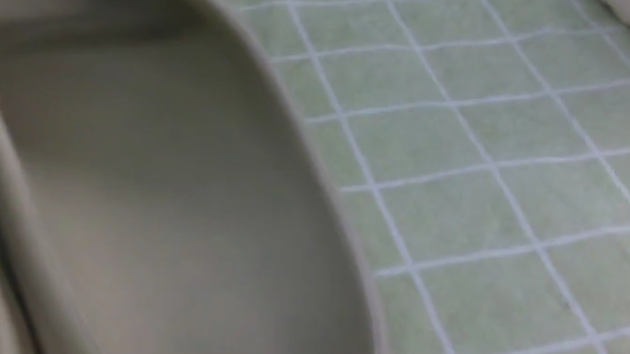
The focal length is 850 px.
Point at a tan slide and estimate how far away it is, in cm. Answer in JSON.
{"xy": [137, 157], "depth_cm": 28.0}
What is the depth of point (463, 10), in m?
0.408
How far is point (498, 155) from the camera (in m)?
0.330
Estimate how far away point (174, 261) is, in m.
0.248
